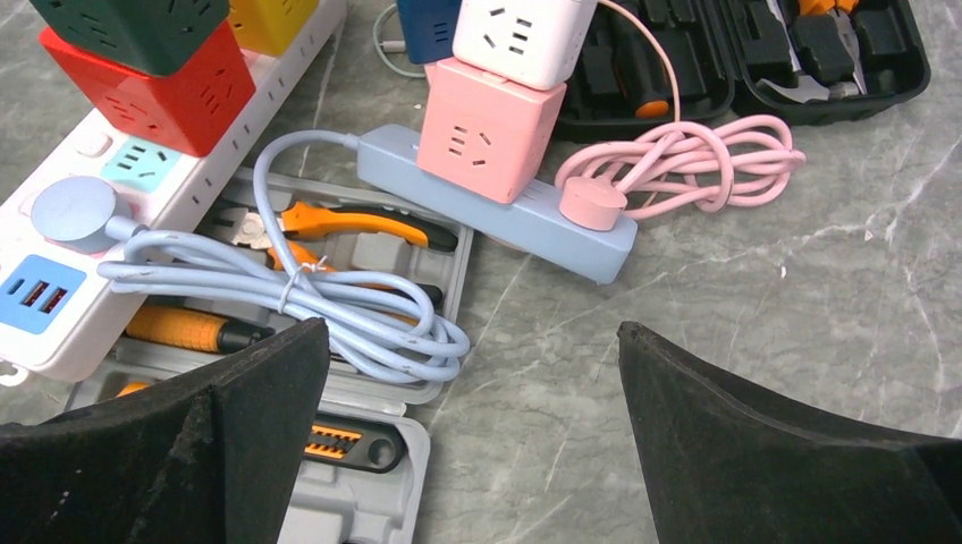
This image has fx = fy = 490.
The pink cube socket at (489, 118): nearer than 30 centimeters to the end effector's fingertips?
Yes.
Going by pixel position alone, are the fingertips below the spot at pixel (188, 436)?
No.
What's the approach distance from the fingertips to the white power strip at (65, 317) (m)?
0.048 meters.
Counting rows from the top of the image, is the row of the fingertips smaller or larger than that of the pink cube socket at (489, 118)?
Larger.
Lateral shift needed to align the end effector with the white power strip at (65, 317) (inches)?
Left by 7.7 inches.
